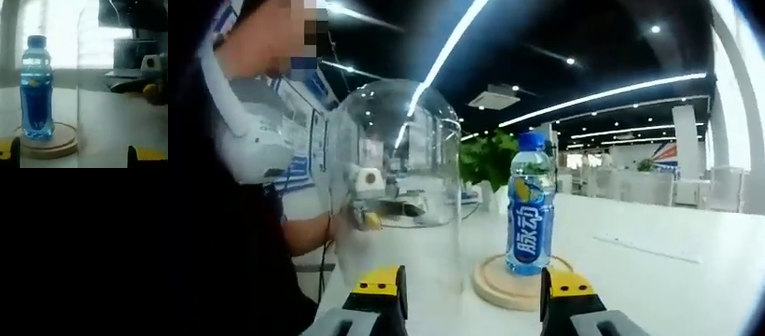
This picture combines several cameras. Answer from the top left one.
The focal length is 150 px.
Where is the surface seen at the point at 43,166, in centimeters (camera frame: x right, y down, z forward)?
(-6.6, 14.2, 22.4)

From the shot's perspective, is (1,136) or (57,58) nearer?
(1,136)

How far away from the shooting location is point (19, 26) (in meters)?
2.25

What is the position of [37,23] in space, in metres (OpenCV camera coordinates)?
(-0.672, -0.880, 2.002)

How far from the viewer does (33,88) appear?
0.887 feet

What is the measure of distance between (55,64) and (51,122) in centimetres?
157.7

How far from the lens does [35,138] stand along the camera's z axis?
0.955 feet

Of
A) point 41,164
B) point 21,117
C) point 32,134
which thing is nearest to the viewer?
point 41,164

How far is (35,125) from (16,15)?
2637mm

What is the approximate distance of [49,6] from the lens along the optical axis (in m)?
1.87

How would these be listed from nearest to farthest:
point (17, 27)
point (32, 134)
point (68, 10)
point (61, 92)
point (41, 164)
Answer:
1. point (41, 164)
2. point (32, 134)
3. point (61, 92)
4. point (68, 10)
5. point (17, 27)

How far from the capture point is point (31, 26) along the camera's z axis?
2.08 metres

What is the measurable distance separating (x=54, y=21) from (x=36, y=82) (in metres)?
1.77

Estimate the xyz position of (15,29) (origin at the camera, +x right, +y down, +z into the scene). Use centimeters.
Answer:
(-119.4, -95.4, 232.6)

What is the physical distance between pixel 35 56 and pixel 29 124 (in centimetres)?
13.4

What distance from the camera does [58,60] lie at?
1808 mm

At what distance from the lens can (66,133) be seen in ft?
1.09

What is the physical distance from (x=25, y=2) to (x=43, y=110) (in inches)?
99.51

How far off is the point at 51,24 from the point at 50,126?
1820 mm

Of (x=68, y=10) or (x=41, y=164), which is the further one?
(x=68, y=10)

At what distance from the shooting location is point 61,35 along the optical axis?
5.824ft

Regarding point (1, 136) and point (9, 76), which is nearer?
point (1, 136)

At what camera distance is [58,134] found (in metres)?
0.32
